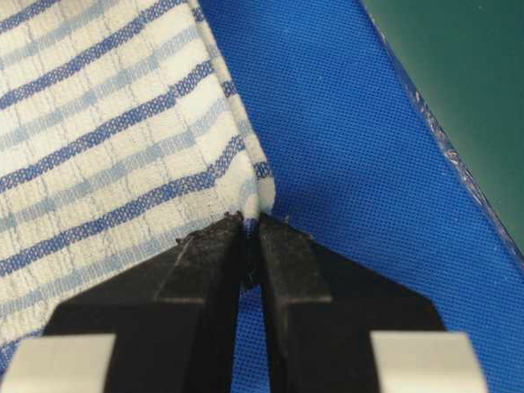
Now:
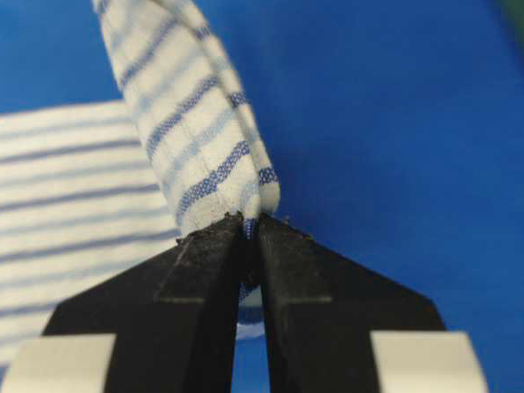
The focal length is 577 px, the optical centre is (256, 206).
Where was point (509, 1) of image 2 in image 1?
out of view
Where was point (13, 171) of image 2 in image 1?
out of view
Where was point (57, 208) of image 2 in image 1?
out of view
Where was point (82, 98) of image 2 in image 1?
out of view
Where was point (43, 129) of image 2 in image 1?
out of view
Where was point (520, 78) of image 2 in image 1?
out of view
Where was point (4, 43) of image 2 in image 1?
out of view
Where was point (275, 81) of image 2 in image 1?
out of view
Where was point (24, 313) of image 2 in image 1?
out of view
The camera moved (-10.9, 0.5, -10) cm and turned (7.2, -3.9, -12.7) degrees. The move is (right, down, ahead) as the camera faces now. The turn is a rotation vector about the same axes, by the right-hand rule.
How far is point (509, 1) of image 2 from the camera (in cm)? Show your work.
In image 1: out of view, so can't triangulate
Estimated depth ≈ 37.9 cm
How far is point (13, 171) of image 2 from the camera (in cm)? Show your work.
In image 1: out of view, so can't triangulate
Estimated depth ≈ 30.4 cm
